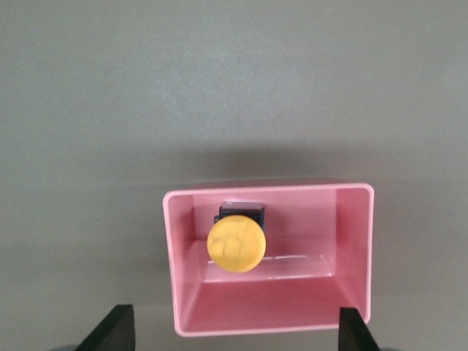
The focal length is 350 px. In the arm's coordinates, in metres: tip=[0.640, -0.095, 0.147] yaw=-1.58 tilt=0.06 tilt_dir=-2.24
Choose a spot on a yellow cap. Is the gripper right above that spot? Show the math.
Yellow cap: at (237, 241)
Going straight down, the gripper lands at: (240, 264)
Gap right in the picture ≈ -0.002 m
Gap up in the picture ≈ 0.015 m
Picture right, in the arm's axes = (cos(yaw), sin(yaw)) = (cos(-1.58), sin(-1.58)) = (-0.009, -1.000)
Picture up, in the arm's axes = (-sin(yaw), cos(yaw)) = (1.000, -0.009)
Move = gap right × picture right + gap up × picture up = -0.002 × (-0.009, -1.000) + 0.015 × (1.000, -0.009) = (0.015, 0.002) m
New position = tip + move = (0.640, -0.095) + (0.015, 0.002) = (0.655, -0.093) m
Distance to move = √(0.015² + 0.002²) = 0.015 m
Lined up (within 0.02 m)? 0.015 < 0.02, so yes
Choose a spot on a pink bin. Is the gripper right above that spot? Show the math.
Pink bin: at (313, 271)
Going straight down, the gripper lands at: (240, 264)
Gap right in the picture ≈ 0.065 m
Gap up in the picture ≈ -0.040 m
Picture right, in the arm's axes = (cos(yaw), sin(yaw)) = (cos(-1.58), sin(-1.58)) = (-0.009, -1.000)
Picture up, in the arm's axes = (-sin(yaw), cos(yaw)) = (1.000, -0.009)
Move = gap right × picture right + gap up × picture up = 0.065 × (-0.009, -1.000) + (-0.040) × (1.000, -0.009) = (-0.041, -0.065) m
New position = tip + move = (0.640, -0.095) + (-0.041, -0.065) = (0.599, -0.160) m
Distance to move = √((-0.041)² + (-0.065)²) = 0.077 m
Lined up (within 0.02 m)? 0.077 ≥ 0.02, so no
